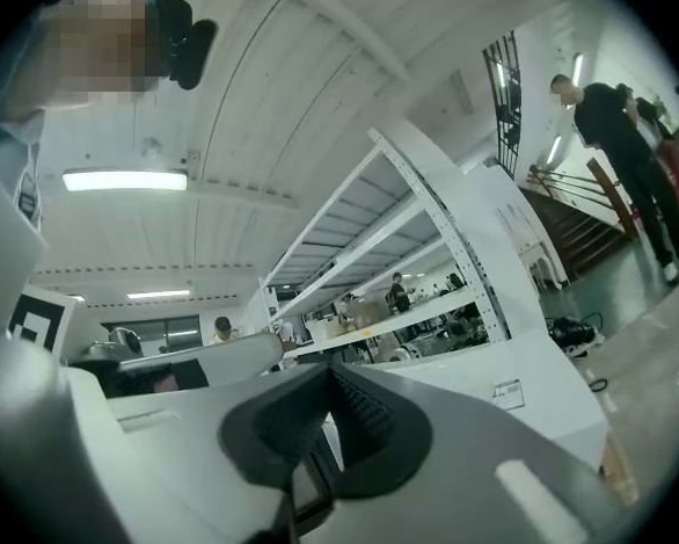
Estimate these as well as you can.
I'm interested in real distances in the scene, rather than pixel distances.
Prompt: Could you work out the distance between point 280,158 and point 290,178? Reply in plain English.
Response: Point 290,178 lies at a distance from point 280,158 of about 0.30 m.

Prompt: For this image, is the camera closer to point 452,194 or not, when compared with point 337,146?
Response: Yes

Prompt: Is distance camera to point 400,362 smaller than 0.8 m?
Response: No

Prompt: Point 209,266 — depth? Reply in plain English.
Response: The distance from the camera to point 209,266 is 2.82 m.

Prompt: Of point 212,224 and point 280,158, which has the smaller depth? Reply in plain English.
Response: The nearer to the camera, of point 212,224 and point 280,158, is point 280,158.

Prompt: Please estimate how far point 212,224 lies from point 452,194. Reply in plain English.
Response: Point 212,224 and point 452,194 sit about 2.68 m from each other.

